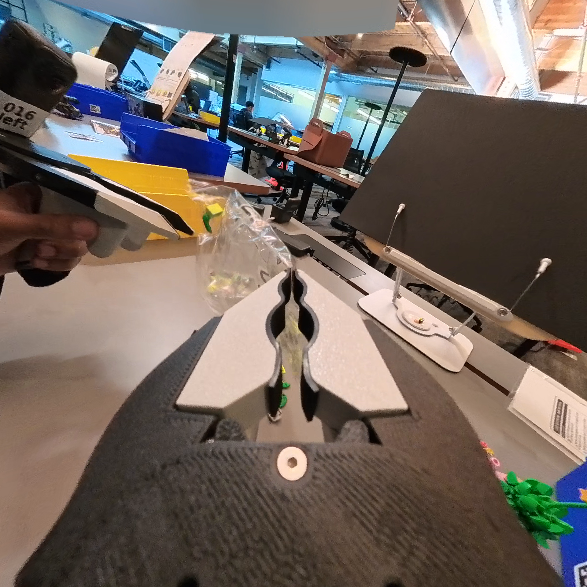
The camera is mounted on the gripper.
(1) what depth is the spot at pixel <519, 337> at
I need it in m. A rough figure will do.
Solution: Looks like 2.18 m.
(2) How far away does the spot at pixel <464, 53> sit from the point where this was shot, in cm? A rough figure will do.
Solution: I'd say 359 cm.
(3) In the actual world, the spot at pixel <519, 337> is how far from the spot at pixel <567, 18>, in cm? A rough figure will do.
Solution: Approximately 457 cm.
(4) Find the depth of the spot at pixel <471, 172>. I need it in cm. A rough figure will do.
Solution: The depth is 41 cm.
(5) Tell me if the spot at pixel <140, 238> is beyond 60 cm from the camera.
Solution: No.
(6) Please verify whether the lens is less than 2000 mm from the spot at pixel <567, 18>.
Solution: No.
